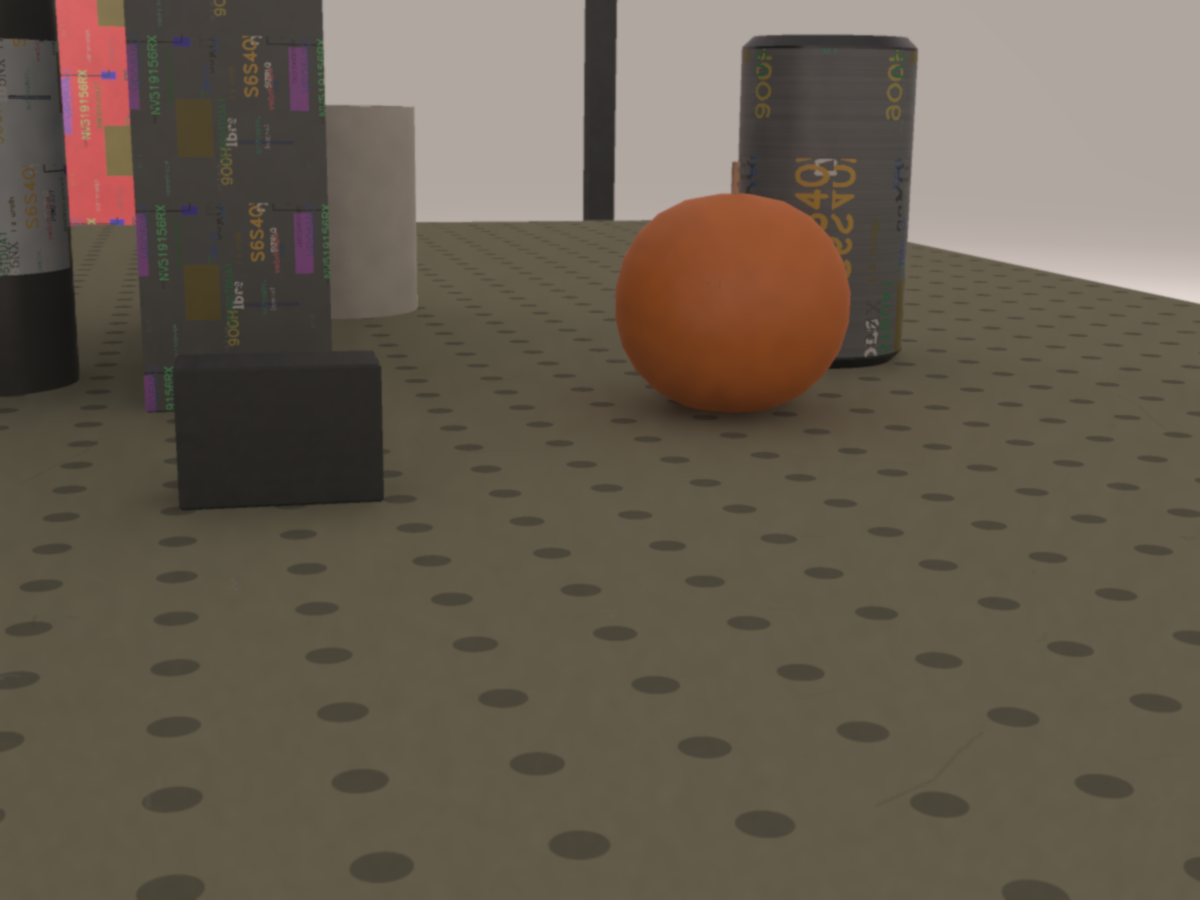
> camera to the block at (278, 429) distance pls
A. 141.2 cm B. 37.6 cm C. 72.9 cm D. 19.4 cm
B
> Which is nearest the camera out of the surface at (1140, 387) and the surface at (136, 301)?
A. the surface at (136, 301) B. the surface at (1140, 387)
B
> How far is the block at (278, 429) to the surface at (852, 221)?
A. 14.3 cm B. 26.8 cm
B
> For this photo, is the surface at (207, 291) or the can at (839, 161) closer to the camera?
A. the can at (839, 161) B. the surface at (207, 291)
B
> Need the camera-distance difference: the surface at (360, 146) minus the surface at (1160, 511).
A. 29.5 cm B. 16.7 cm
A
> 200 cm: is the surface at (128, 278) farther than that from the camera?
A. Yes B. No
B
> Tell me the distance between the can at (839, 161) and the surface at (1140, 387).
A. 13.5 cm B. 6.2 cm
A
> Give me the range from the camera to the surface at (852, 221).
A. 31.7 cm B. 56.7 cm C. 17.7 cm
B
